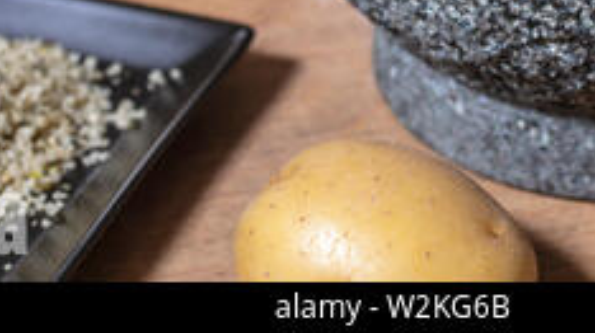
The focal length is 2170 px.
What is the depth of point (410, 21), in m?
0.471
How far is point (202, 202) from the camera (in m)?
0.502
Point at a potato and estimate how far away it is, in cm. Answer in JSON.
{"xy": [377, 222], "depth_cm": 44.2}
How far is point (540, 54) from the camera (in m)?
0.457
